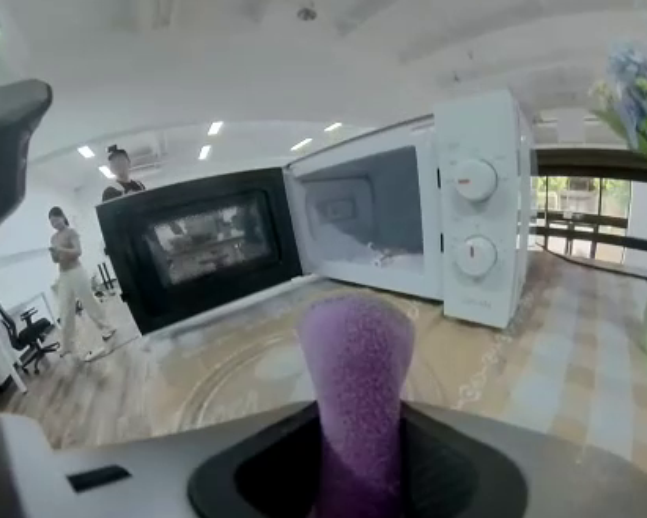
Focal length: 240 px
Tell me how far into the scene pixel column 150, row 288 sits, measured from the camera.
38.2 cm

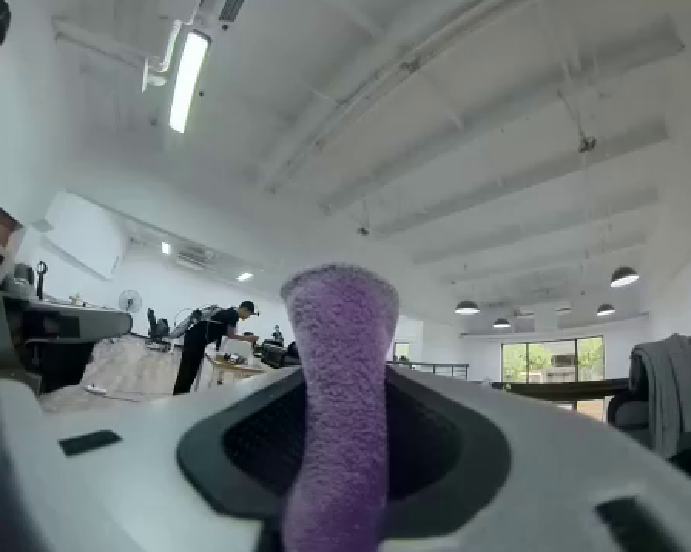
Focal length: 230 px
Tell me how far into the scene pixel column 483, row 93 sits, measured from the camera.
176.2 cm

